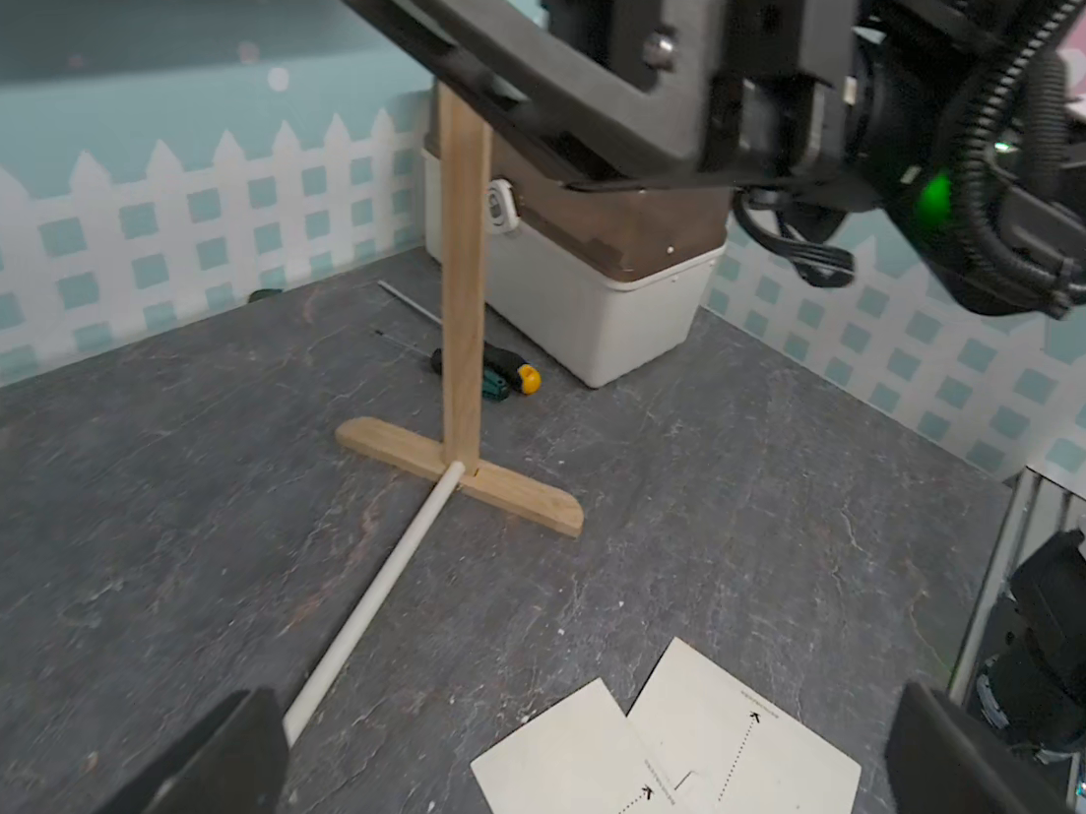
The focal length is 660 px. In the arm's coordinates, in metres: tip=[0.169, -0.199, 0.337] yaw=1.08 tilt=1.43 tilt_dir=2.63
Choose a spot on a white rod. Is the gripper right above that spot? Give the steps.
White rod: pixel (357, 623)
Where the gripper would land: below the image
Offset right in the image ≈ -0.092 m
Offset up in the image ≈ 0.210 m
Image right, in the arm's axes = (cos(yaw), sin(yaw)) = (cos(1.08), sin(1.08)) = (0.471, 0.882)
Image up, in the arm's axes = (-sin(yaw), cos(yaw)) = (-0.882, 0.471)
Move = offset right × image right + offset up × image up = -0.092 × (0.471, 0.882) + 0.210 × (-0.882, 0.471) = (-0.229, 0.018) m
New position = tip + move = (0.169, -0.199) + (-0.229, 0.018) = (-0.060, -0.181) m
Distance to move = √((-0.229)² + 0.018²) = 0.230 m
Lined up (within 0.02 m)? 0.230 ≥ 0.02, so no
